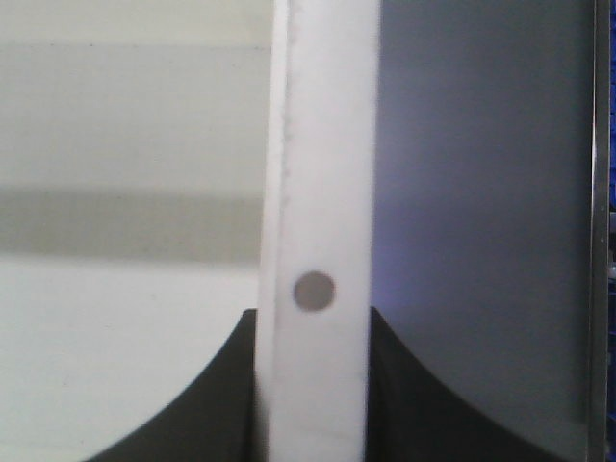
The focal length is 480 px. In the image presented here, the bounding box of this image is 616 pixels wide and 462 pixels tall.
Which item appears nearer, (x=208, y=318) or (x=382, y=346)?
(x=382, y=346)

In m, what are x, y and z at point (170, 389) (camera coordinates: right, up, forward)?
(-0.081, -0.103, 0.283)

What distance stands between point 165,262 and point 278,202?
231 millimetres

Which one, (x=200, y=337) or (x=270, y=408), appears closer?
(x=270, y=408)

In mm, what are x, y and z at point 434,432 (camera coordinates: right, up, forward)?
(18, -30, 67)

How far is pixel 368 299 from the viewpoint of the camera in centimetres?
7.6

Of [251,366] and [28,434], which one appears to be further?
[28,434]

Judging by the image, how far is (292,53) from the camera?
0.264 ft

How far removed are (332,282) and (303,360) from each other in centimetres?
1.3

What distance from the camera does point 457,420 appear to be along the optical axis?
7.1 cm

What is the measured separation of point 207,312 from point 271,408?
22.5cm

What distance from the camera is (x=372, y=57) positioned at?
3.20 inches

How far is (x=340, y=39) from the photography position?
8.0 cm

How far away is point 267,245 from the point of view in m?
0.088

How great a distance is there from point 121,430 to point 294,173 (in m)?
0.265

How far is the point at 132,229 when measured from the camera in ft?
0.965

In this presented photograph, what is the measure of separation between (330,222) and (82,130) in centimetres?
27.1

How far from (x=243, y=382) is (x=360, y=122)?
4.8 centimetres

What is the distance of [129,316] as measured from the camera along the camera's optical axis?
289mm

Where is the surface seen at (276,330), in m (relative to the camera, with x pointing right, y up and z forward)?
(-0.005, -0.018, 0.074)

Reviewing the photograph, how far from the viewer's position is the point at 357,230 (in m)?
0.077
